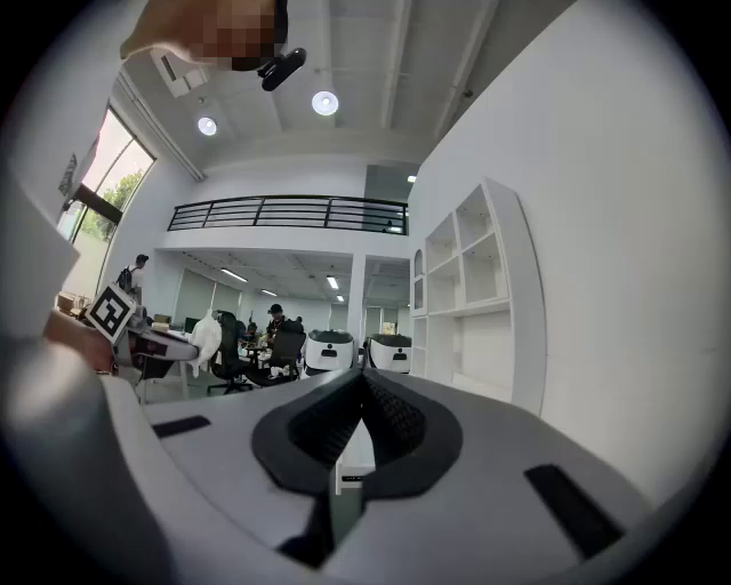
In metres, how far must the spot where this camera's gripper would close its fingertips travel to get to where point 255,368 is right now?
2.487

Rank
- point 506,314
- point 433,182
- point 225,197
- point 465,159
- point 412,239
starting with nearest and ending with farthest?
point 506,314
point 465,159
point 433,182
point 412,239
point 225,197

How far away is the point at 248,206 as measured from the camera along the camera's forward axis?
10.198 feet

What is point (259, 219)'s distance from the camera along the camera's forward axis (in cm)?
308.8

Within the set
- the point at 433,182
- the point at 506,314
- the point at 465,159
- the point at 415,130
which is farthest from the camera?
the point at 415,130

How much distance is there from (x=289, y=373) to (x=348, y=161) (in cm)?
435.7

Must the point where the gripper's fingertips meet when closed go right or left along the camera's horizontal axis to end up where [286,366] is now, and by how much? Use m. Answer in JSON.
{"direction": "left", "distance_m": 0.957}

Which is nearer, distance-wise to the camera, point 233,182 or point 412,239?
point 412,239

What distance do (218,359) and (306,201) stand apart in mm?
3105

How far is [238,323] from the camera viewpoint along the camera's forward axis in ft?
6.007

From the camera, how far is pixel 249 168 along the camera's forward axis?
336.9 centimetres

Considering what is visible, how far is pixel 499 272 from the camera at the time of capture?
33.49 inches

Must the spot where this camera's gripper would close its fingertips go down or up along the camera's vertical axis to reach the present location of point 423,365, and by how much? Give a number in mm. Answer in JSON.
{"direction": "down", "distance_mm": 626}

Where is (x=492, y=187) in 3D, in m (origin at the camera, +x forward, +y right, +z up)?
(0.687, 0.647, 0.498)

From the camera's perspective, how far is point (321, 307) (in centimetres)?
626.8

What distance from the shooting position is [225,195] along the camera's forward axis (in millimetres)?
3207

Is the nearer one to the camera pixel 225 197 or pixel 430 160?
pixel 430 160

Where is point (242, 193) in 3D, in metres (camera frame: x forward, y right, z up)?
(3.235, -2.855, 2.155)

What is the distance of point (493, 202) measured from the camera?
0.659 m

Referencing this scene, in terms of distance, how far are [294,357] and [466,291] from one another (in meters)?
2.058

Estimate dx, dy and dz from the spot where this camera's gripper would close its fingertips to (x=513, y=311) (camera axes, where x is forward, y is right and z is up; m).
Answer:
(0.424, 0.566, -0.042)

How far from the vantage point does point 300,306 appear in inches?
245.01

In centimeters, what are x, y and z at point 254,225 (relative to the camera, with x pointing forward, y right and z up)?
(292.0, -216.5, 117.8)

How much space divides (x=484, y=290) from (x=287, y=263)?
12.833 ft

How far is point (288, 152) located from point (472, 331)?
5032 millimetres

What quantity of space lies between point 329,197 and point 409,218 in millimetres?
1643

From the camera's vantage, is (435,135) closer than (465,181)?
No
